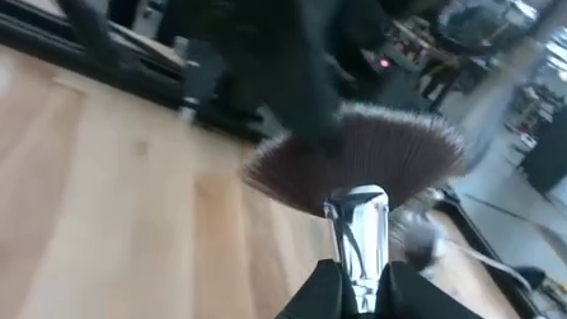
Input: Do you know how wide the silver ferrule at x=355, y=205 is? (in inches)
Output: 0.5 in
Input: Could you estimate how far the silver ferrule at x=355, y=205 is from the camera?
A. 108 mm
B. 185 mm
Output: A
